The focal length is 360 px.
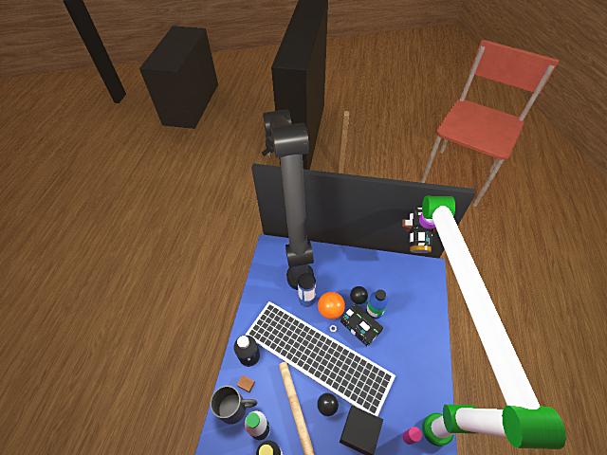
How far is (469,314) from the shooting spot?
2.018 meters

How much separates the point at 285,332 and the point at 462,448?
3.866 ft

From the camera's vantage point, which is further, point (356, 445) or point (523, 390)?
point (356, 445)

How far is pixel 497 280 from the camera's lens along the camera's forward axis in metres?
2.138

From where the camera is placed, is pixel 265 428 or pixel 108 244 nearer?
pixel 265 428

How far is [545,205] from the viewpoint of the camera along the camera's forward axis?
2.463 m

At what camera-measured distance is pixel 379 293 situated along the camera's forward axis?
41.31 inches

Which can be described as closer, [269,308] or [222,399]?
[222,399]

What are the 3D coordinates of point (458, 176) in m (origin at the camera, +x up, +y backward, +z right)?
(0.369, -2.628, 1.126)

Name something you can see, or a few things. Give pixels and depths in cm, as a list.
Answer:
- jar (419, 235): 108.2 cm
- keyboard (322, 358): 104.7 cm
- bottle (257, 426): 82.6 cm
- ball (358, 295): 111.8 cm

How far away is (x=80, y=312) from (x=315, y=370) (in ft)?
5.451

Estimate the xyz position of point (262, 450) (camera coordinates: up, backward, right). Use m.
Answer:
(-0.481, -0.778, -0.089)

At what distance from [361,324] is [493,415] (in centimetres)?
48.9

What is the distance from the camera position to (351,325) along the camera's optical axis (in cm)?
108.0

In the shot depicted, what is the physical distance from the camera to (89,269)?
7.271ft

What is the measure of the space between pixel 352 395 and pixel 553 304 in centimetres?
166.0

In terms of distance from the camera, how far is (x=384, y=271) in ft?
4.023

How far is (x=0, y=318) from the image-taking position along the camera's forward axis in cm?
204.1
